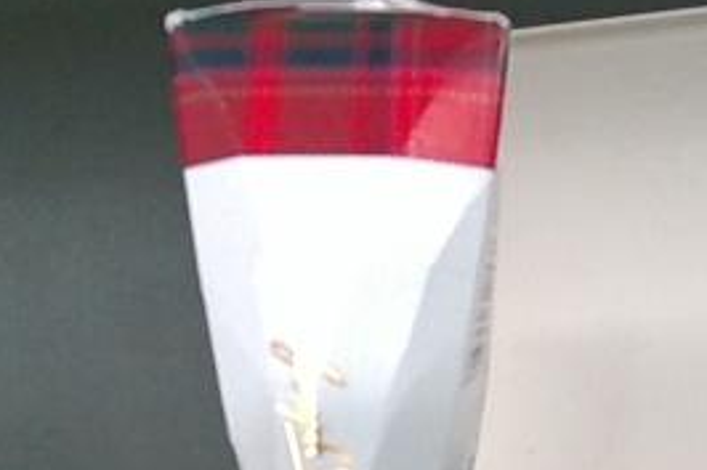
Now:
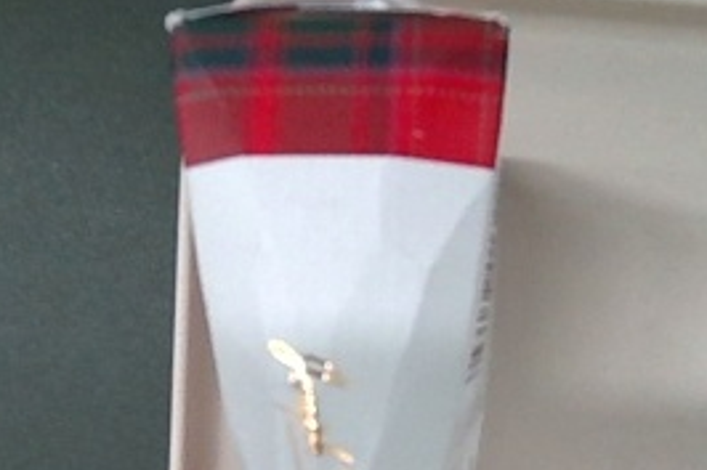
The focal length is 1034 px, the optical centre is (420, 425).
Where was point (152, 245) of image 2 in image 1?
hidden
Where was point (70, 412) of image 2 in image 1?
[181, 297]
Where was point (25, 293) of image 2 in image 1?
[149, 243]
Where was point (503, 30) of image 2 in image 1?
moved
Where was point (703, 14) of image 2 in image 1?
hidden
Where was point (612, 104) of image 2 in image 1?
hidden
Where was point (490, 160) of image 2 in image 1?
moved
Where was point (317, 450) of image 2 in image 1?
moved
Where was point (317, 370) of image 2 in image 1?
moved
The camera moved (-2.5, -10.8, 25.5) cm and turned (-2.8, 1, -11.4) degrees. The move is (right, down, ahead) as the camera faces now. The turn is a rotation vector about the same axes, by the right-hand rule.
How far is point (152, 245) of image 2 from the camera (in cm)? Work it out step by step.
Match in image 1: hidden, so can't triangulate
Depth by eye ≈ 24.4 cm
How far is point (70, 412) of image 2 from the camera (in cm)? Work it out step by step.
Match in image 1: (181, 297)
Lens distortion: small
Corrected for the turn = (181, 297) rotated by (2.8, -1, 11.4) degrees = (195, 198)
Disparity in y = 198 - 412 = -214 px
Pixels from centre = 198 - 425 = -227 px
Depth = (focal length × move down - pixels from centre × move ahead) / disparity = (1034 × (-10.8) - (-227) × 25.5) / (-214) = (-11167.2 - (-5788.5)) / (-214) = -5378.7 / (-214) = 25.1 cm
